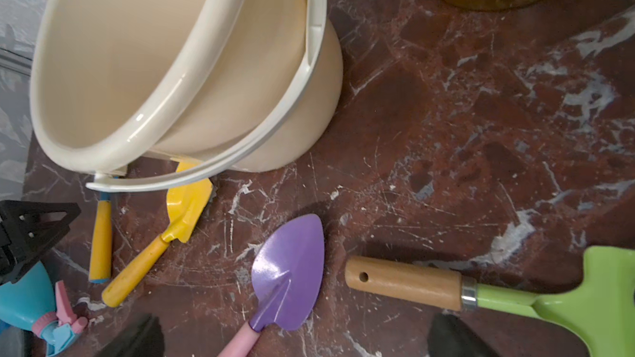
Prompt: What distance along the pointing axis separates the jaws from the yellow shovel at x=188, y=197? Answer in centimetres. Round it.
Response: 25 centimetres

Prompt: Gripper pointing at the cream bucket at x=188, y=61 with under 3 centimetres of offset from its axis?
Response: no

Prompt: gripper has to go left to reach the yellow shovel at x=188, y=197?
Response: yes

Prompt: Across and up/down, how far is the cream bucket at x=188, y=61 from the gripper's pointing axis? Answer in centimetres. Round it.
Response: 5 centimetres to the left, then 5 centimetres up

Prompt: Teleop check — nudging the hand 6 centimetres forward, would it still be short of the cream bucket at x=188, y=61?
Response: yes

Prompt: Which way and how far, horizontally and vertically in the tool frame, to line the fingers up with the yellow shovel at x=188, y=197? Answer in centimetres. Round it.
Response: 13 centimetres to the left, then 14 centimetres down

